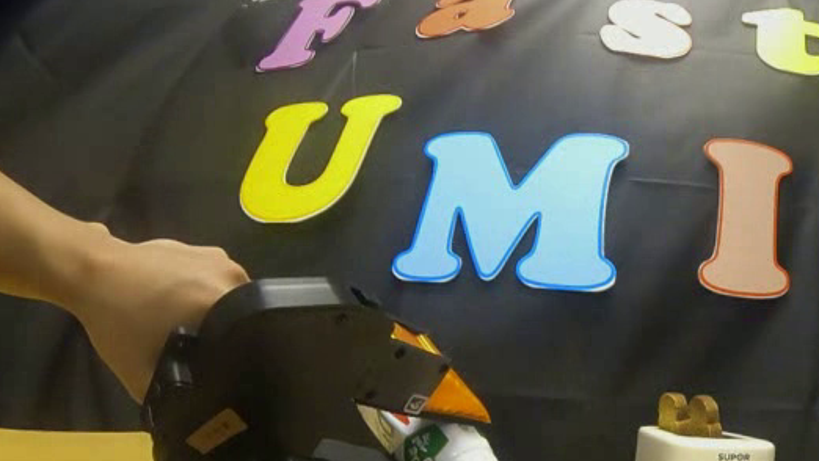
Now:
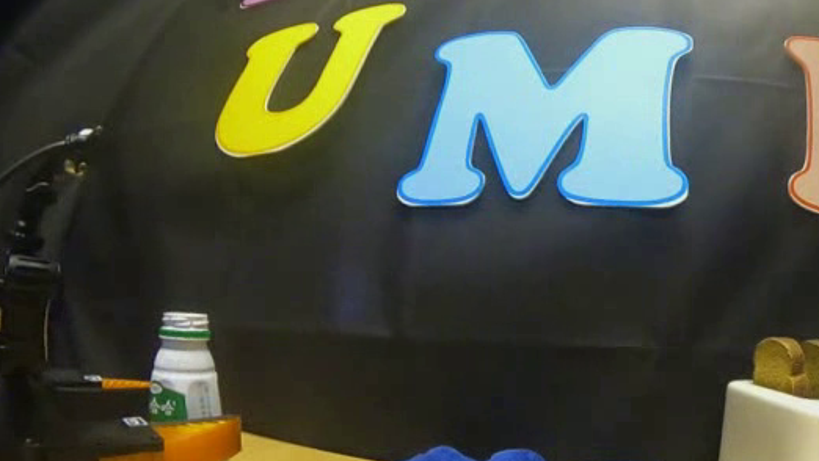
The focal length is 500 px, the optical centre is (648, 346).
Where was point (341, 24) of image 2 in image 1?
[347, 108]
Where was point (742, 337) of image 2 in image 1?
[656, 393]
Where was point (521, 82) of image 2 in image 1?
[492, 180]
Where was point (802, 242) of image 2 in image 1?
[711, 317]
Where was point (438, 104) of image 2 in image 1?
[426, 195]
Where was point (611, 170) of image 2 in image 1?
[557, 260]
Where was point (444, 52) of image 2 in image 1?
[432, 147]
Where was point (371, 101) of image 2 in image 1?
[372, 182]
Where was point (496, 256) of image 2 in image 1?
[468, 323]
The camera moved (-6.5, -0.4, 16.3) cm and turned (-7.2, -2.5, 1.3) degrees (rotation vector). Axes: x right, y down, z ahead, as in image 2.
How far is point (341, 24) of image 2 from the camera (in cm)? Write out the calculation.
Match in image 1: (347, 108)
Lens distortion: too large to triangulate
Estimated depth ≈ 52.8 cm
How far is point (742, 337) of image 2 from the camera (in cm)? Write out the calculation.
Match in image 1: (656, 393)
Lens distortion: small
With the camera's turn undone = (656, 393) rotated by (7.2, 2.5, -1.3) degrees = (678, 330)
Parallax in x = 678 - 742 = -64 px
Pixels from centre = 678 - 648 = 30 px
Depth = (focal length · move right - pixels from centre · move ahead) / parallax = (500 · (-6.5) - 30 · 16.3) / (-64) = (-3250 - 489) / (-64) = -3739 / (-64) = 58.4 cm
